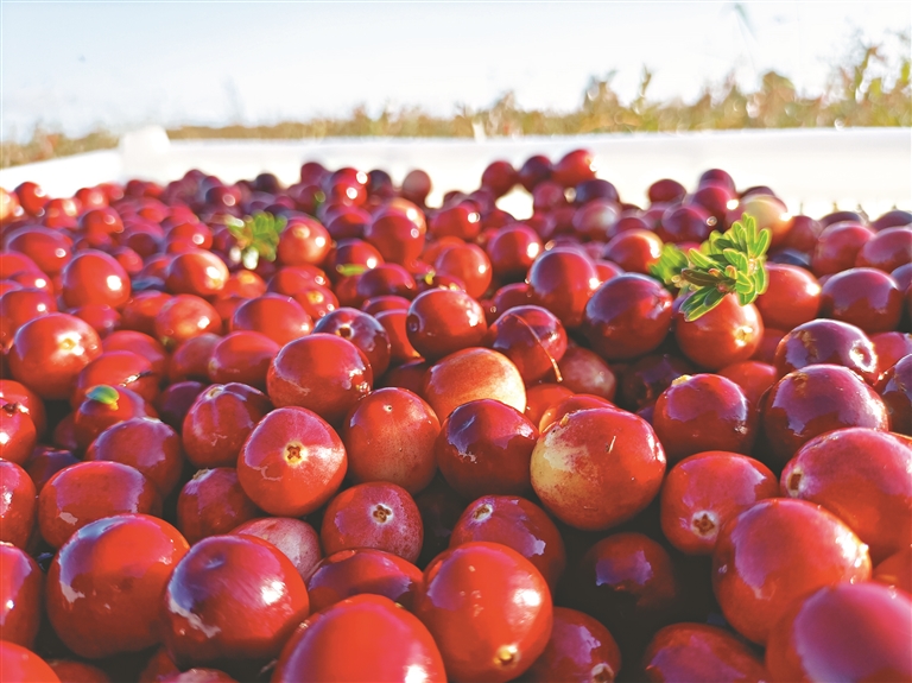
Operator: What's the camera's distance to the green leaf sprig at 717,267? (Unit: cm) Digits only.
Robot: 20.0
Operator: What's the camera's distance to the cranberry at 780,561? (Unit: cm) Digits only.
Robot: 13.9
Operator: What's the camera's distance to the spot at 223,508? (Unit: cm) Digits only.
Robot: 17.2
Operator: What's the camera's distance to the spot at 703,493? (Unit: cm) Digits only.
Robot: 15.4
